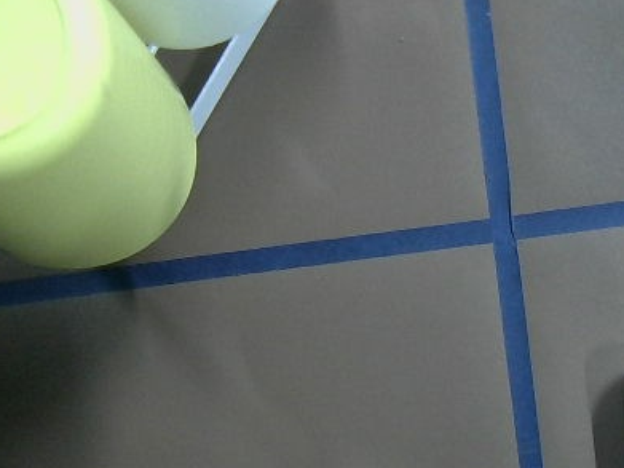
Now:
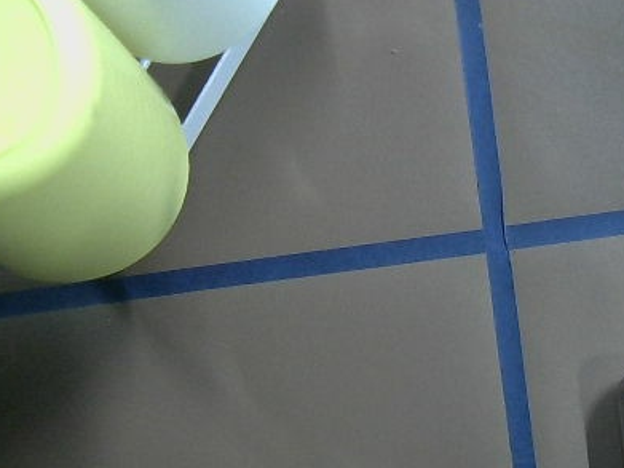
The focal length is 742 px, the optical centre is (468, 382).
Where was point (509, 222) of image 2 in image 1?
[517, 212]
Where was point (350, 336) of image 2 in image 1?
[356, 325]
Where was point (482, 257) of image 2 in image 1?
[489, 247]
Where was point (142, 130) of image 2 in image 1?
[151, 114]
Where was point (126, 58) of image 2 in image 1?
[136, 43]
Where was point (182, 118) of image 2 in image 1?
[190, 105]
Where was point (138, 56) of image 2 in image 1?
[146, 41]
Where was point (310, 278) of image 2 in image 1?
[316, 267]
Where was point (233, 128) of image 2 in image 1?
[240, 116]
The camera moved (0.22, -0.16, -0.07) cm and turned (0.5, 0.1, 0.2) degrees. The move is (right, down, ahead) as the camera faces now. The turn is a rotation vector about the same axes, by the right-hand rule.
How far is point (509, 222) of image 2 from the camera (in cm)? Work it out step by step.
In image 1: (517, 212)
Lens distortion: small
With the camera's turn undone = (517, 212) rotated by (-0.5, -0.1, -0.2) degrees = (515, 219)
Shift in x = 515 - 509 = 6 px, too small to triangulate
Depth: about 30.1 cm
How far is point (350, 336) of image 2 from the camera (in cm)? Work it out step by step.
In image 1: (356, 325)
Lens distortion: small
With the camera's turn undone = (356, 325) rotated by (-0.5, -0.1, -0.2) degrees = (355, 332)
Shift in x = 355 - 350 = 5 px, too small to triangulate
Depth: about 30.6 cm
